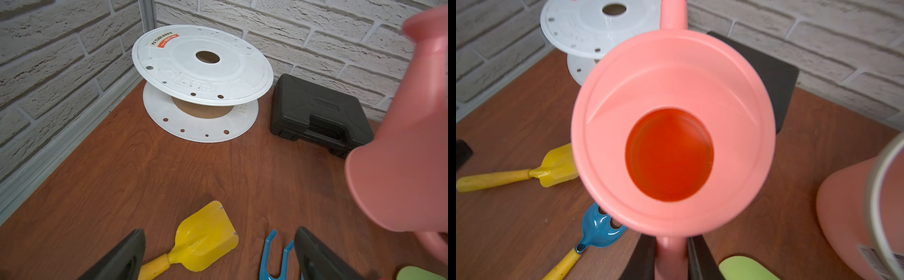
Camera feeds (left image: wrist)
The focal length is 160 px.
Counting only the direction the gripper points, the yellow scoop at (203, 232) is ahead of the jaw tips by 9.4cm.
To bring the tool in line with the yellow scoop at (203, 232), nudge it left.
